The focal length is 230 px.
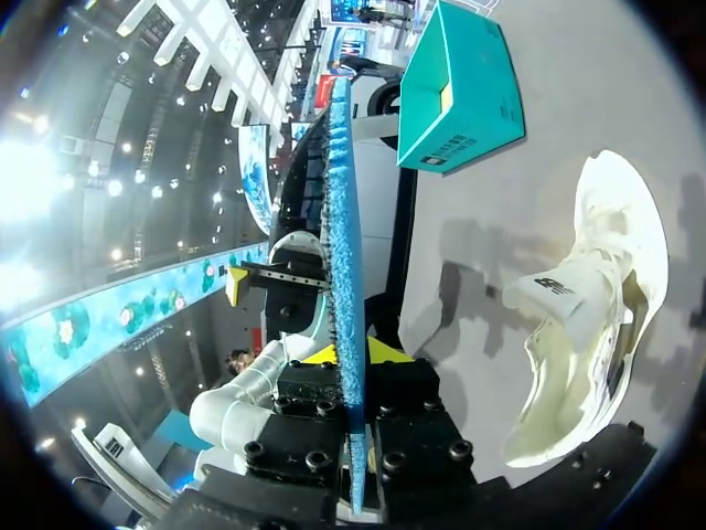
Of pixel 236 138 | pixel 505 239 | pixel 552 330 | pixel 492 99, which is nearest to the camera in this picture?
pixel 552 330

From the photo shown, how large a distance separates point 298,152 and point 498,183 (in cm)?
253.9

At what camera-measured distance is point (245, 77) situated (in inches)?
189.44

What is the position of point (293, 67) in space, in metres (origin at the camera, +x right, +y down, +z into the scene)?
(-2.047, -5.962, 5.527)

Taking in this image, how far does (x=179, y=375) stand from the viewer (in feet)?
13.238

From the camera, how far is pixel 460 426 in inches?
13.77

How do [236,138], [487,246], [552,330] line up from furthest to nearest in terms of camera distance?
[236,138] → [487,246] → [552,330]

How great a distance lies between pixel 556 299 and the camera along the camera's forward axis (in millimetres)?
78

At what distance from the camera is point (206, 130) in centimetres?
447.3

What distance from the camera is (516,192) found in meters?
0.307

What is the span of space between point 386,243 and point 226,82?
20.634ft

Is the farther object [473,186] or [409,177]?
[409,177]

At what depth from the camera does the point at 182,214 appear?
170.83 inches

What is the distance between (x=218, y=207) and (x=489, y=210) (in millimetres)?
6684

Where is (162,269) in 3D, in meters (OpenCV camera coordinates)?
(-4.320, 0.343, 3.844)

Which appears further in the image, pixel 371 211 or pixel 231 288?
pixel 371 211

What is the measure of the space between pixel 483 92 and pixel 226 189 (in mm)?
6904

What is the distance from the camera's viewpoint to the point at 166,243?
3918 mm

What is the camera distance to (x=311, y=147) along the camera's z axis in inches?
100.48

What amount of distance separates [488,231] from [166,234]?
573.0 cm

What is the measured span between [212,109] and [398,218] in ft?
18.941

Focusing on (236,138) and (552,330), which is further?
(236,138)

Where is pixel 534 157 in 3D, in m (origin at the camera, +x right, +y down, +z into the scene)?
(0.265, -0.146, 0.255)
